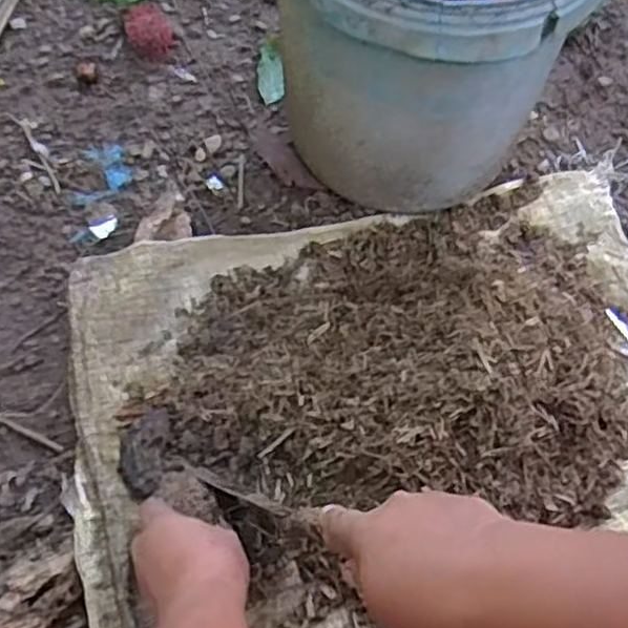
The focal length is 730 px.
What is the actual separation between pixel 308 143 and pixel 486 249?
0.218 m

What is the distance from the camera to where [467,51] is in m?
0.518

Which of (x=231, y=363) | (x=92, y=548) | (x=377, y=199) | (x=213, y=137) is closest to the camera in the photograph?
(x=92, y=548)

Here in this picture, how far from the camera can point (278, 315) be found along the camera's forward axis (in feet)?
2.302

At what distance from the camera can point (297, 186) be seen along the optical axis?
798 mm

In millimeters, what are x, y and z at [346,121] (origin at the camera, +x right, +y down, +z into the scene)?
(30, -177, 660)

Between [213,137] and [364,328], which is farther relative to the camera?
[213,137]

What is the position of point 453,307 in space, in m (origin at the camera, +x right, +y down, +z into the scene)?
(0.120, -0.006, 0.618)

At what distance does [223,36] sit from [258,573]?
2.150 ft

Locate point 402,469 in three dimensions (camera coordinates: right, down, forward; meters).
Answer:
(0.068, 0.117, 0.553)

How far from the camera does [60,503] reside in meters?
0.642

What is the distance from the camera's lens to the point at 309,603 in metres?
0.588

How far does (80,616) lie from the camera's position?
1.942 ft

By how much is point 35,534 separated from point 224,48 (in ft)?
1.960

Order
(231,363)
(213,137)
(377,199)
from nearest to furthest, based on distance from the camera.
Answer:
(231,363) < (377,199) < (213,137)

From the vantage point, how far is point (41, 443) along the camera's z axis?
67.4cm

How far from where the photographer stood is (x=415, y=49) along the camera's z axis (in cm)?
52.2

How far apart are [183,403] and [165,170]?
0.292m

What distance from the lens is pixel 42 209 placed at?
791mm

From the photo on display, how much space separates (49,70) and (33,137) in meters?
0.107

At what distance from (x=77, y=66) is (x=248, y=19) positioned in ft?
0.729

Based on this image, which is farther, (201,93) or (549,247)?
(201,93)

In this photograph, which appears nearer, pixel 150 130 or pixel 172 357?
pixel 172 357
